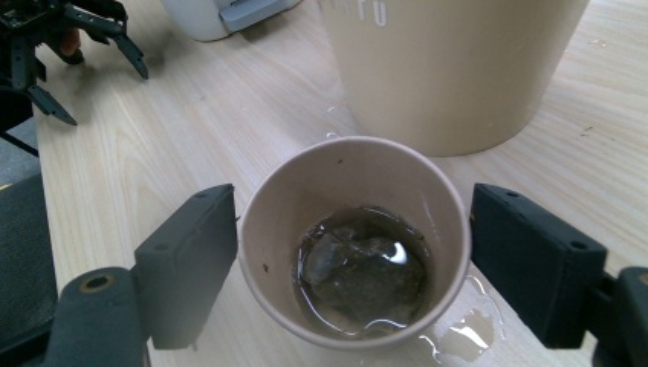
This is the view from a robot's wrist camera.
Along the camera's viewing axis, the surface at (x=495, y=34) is 13.8 cm out.
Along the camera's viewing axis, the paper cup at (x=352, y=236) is 15.1 cm out.
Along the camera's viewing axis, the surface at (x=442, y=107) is 17.7 cm out.
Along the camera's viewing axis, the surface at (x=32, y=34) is 30.1 cm out.
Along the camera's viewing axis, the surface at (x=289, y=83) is 29.0 cm out.
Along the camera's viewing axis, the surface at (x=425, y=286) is 13.8 cm out.
